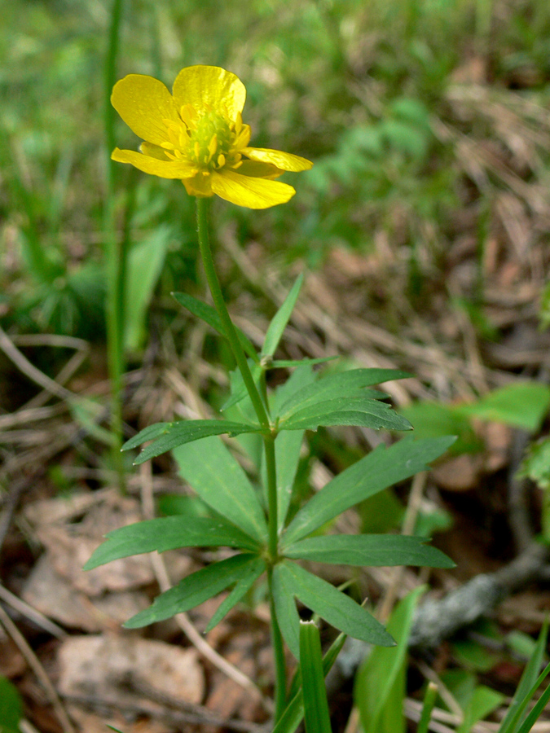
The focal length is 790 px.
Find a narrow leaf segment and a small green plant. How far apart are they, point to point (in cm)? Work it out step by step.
Narrow leaf segment: pixel (169, 538), depth ≈ 13.4 cm
Small green plant: pixel (261, 413), depth ≈ 12.9 cm
Gap across the image ≈ 2.7 cm
Depth gap = 13.4 - 12.9 = 0.5 cm
Total distance = √(gap across the image² + depth gap²) = √(2.7² + 0.5²) = 2.7 cm
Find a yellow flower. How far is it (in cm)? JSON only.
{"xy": [202, 138], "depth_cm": 12.7}
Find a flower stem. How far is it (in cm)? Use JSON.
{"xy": [225, 313], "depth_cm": 12.4}
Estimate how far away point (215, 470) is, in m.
0.154
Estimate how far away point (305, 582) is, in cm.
13.4
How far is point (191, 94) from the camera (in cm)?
13.5
